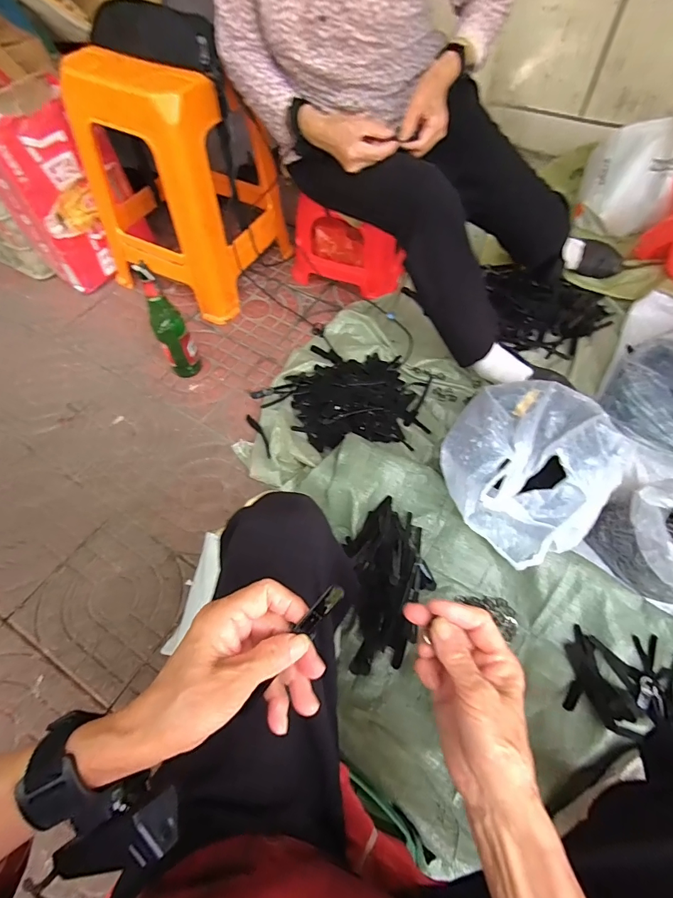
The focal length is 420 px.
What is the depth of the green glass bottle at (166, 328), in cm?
92.1
